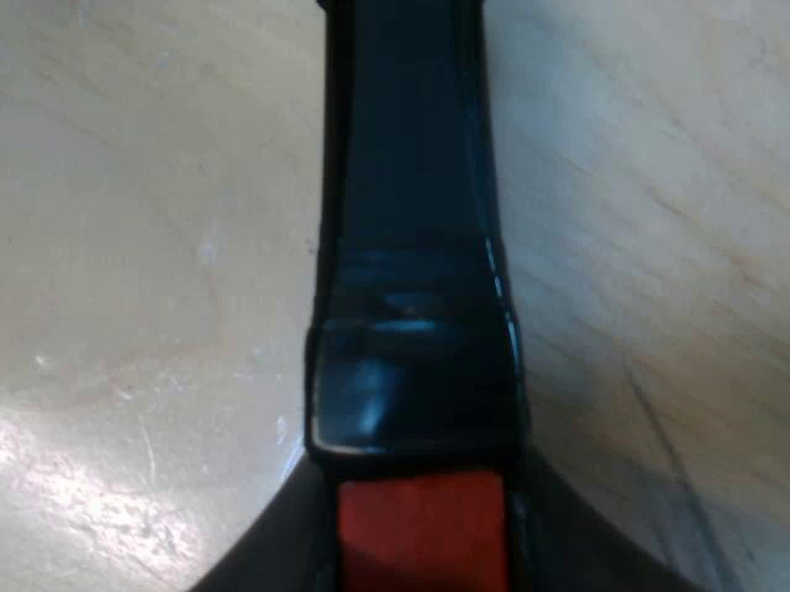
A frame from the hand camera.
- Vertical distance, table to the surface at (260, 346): 0.0 cm
